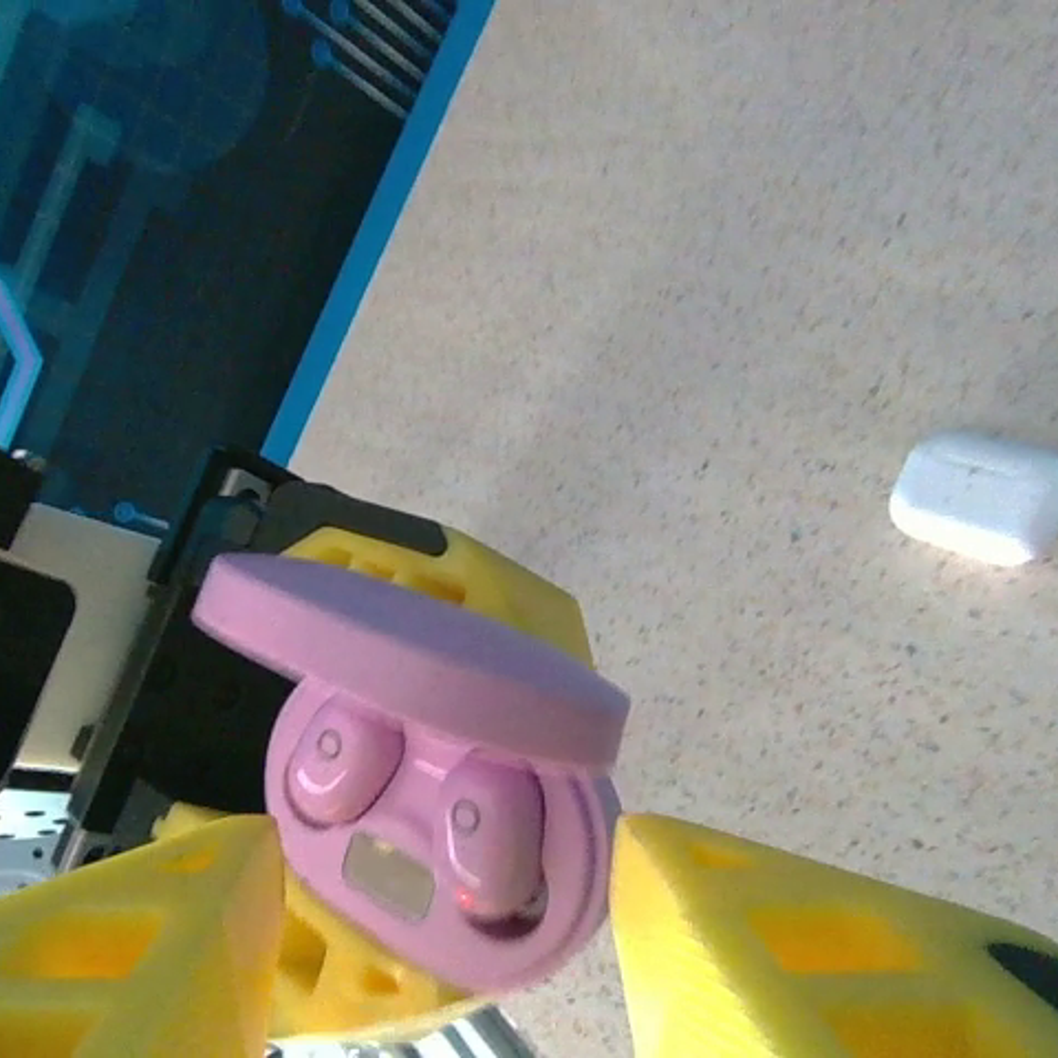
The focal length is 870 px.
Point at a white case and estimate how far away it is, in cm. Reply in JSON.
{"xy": [984, 494], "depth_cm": 32.1}
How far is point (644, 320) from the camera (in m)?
0.497
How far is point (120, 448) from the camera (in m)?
0.751
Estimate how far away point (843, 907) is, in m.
0.069
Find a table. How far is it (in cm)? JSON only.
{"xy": [783, 265], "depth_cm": 43.8}
